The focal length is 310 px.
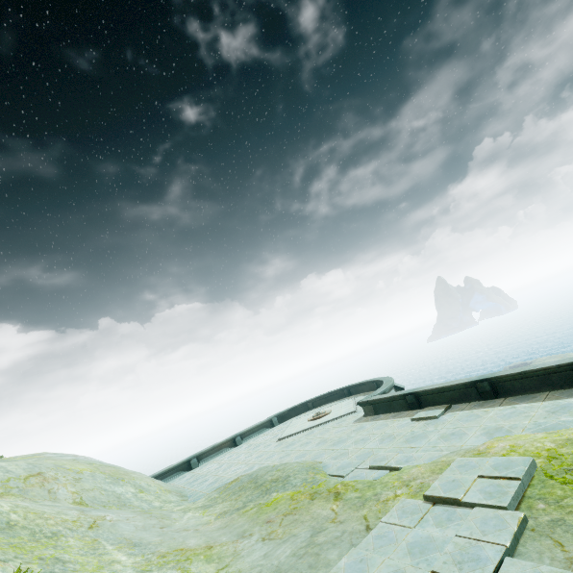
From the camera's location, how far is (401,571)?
4.54 m

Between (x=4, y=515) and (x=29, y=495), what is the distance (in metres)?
5.55

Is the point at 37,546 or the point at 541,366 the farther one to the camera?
the point at 541,366

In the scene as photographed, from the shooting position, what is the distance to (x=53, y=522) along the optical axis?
804 centimetres

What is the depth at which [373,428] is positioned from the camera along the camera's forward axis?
15.0m

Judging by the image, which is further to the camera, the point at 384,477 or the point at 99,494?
the point at 99,494

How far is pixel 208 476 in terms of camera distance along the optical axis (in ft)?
61.1

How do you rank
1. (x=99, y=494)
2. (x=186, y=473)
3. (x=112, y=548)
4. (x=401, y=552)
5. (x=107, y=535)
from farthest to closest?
(x=186, y=473) → (x=99, y=494) → (x=107, y=535) → (x=112, y=548) → (x=401, y=552)

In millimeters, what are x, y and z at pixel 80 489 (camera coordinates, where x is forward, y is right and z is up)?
(13214, -8728, -8700)

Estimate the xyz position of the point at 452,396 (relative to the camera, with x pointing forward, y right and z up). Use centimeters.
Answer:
(1389, 758, -509)

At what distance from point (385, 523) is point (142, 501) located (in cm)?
1287

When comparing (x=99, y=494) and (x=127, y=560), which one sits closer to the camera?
(x=127, y=560)

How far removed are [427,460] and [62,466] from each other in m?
16.1

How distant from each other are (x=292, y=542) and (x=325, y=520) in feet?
2.91

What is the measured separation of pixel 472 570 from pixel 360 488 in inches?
169

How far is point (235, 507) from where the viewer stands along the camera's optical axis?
10.4m

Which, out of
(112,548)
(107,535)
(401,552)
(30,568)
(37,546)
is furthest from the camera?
(107,535)

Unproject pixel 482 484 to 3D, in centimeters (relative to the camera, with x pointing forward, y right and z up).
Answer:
(576, 371, -377)

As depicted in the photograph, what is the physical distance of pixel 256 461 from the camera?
17.5 meters

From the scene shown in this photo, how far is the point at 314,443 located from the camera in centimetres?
1645

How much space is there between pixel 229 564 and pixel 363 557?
3407 mm

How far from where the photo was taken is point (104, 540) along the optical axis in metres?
8.01

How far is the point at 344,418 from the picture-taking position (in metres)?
19.5
